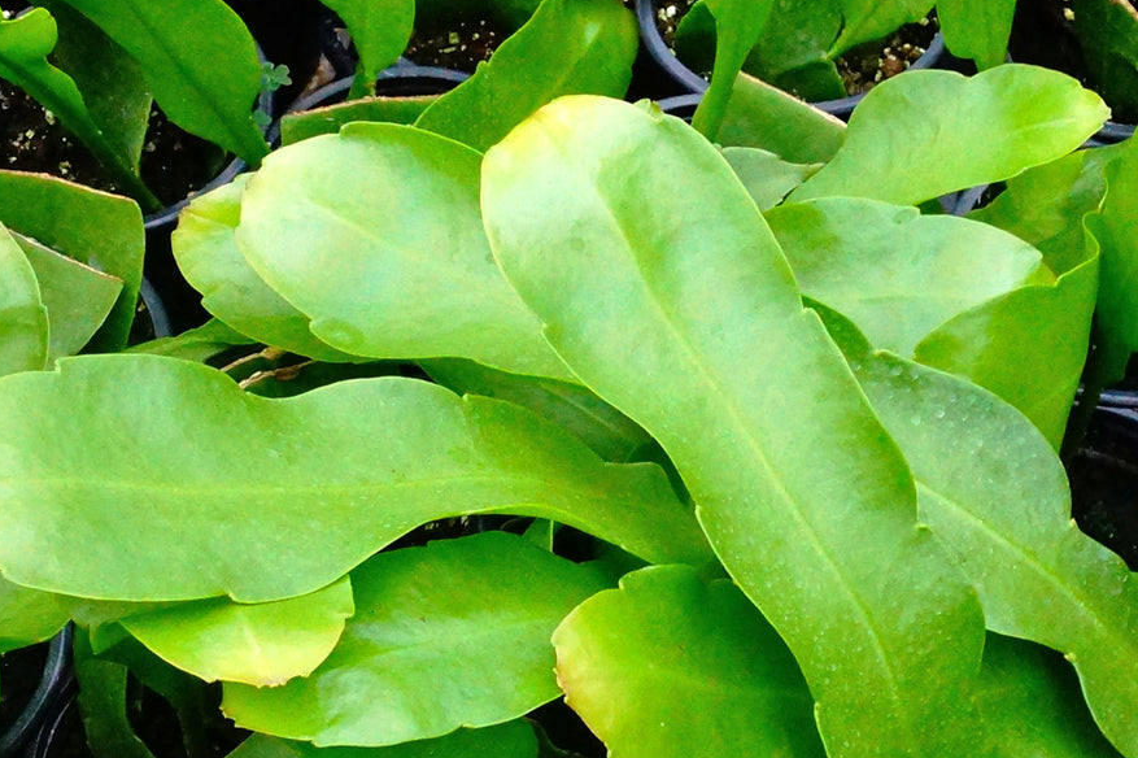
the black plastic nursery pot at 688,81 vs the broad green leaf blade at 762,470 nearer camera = broad green leaf blade
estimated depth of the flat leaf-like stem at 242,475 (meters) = 0.511
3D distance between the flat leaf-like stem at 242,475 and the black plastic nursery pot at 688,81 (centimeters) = 29.1
